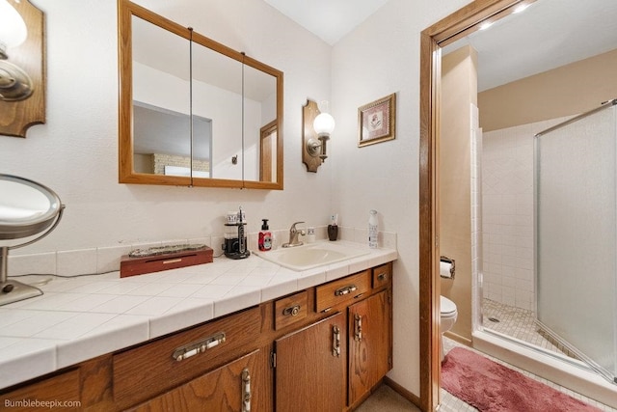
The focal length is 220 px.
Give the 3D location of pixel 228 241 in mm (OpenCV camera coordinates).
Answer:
(-430, 191, 1169)

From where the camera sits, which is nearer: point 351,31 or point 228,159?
point 228,159

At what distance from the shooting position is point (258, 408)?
77 cm

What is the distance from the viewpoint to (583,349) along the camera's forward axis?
147cm

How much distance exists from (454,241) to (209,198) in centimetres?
191

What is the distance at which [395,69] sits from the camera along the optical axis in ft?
4.40

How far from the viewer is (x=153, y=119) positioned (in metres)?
1.03

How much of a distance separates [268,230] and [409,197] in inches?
34.1

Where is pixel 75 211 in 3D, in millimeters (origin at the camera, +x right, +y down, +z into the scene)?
(-928, 23, 872)

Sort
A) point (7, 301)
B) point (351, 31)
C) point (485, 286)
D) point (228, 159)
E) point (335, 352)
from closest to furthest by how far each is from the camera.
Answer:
1. point (7, 301)
2. point (335, 352)
3. point (228, 159)
4. point (351, 31)
5. point (485, 286)

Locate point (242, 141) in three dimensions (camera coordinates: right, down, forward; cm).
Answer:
(-39, -39, 131)

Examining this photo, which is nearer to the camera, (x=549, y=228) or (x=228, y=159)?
(x=228, y=159)

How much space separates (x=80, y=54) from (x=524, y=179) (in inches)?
132

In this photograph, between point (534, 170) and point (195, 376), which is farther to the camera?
point (534, 170)

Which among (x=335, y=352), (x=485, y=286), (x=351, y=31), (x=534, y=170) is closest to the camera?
(x=335, y=352)

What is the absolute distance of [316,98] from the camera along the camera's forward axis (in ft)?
5.50

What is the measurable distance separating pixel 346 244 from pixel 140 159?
4.15 feet

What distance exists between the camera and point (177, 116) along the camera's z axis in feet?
3.56

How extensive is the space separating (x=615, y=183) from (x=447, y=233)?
0.96m

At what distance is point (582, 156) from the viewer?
1600mm

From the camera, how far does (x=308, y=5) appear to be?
1422 millimetres

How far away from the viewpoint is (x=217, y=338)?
0.67 meters

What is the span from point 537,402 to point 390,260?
1094 millimetres
